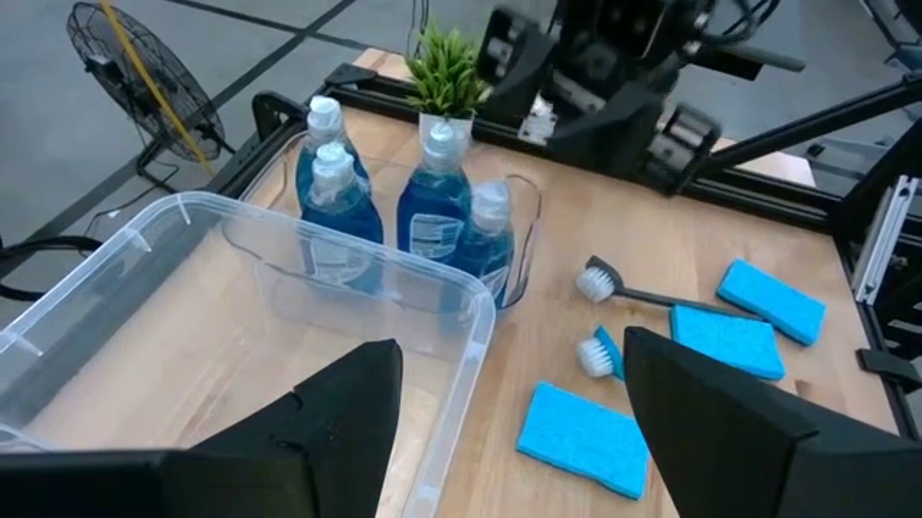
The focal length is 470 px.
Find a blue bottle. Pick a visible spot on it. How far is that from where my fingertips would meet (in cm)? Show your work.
Where the fingertips would meet: pixel (508, 346), depth ~ 11.0 cm
Blue bottle: pixel (484, 252), depth ~ 36.0 cm
Forward = object depth - fingertip depth = 36.0 - 11.0 = 25.0 cm
Right of the fingertips ~ 0.5 cm
Down from the fingertips ~ -2.8 cm
Total distance = sqrt(forward**2 + right**2 + down**2) = sqrt(25.0**2 + 0.5**2 + (-2.8)**2) = 25.2 cm
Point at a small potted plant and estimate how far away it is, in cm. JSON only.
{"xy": [450, 95], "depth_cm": 55.0}
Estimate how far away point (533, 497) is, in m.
0.36
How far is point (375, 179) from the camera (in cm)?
58.9
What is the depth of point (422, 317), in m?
0.37
